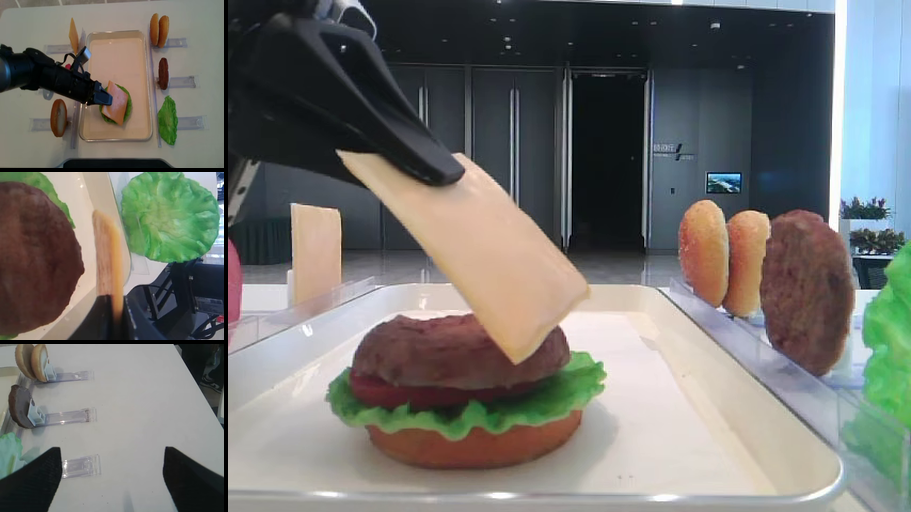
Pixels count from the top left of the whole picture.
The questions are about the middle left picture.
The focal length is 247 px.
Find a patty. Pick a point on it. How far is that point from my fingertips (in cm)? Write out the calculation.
Where the fingertips would meet: pixel (115, 305), depth ≈ 12.1 cm
Patty: pixel (7, 254), depth ≈ 14.2 cm
Forward = object depth - fingertip depth = 14.2 - 12.1 = 2.1 cm
Right of the fingertips ≈ -6.1 cm
Down from the fingertips ≈ -2.5 cm
Straight-line distance = sqrt(forward^2 + right^2 + down^2) = sqrt(2.1^2 + (-6.1)^2 + (-2.5)^2) = 6.9 cm
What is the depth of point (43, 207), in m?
0.157
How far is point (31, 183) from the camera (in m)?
0.174
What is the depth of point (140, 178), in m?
0.277
